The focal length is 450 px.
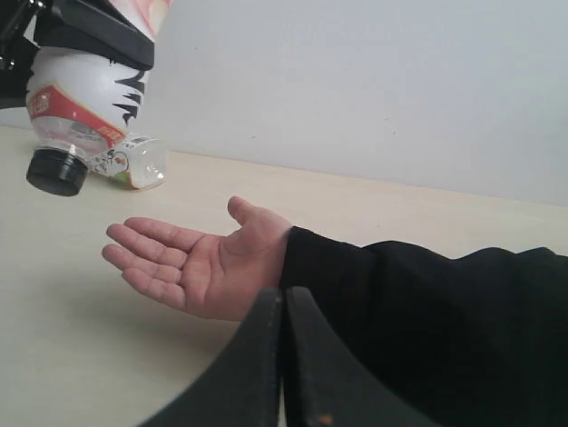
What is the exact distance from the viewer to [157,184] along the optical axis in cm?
61.0

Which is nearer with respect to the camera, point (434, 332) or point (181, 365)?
point (434, 332)

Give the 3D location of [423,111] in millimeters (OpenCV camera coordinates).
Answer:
(200, -146, 639)

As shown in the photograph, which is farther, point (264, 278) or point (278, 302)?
point (264, 278)

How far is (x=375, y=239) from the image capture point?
545 millimetres

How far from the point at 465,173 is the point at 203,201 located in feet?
1.294

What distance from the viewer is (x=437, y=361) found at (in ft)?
0.791

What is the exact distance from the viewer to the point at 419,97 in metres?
0.629

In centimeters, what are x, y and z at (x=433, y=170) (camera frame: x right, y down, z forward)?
(22.8, -6.6, 68.5)

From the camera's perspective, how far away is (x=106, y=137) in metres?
0.223

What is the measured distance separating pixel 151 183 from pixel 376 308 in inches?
16.96

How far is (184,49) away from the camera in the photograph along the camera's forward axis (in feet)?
2.103

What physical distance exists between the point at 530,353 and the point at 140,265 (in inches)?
9.81

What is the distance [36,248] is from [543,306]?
448 mm

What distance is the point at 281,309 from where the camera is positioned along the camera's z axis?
0.339 ft

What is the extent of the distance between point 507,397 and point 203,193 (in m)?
0.450

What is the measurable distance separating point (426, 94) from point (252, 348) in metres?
0.609

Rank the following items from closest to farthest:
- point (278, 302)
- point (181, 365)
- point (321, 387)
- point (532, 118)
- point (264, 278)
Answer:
point (321, 387) → point (278, 302) → point (264, 278) → point (181, 365) → point (532, 118)

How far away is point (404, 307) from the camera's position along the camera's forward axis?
0.817 feet

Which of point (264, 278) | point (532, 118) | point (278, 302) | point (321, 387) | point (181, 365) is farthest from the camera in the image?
point (532, 118)

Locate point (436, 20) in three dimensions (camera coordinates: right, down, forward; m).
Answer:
(0.197, -0.249, 0.573)

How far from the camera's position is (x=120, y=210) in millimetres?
544

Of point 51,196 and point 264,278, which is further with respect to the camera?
point 51,196
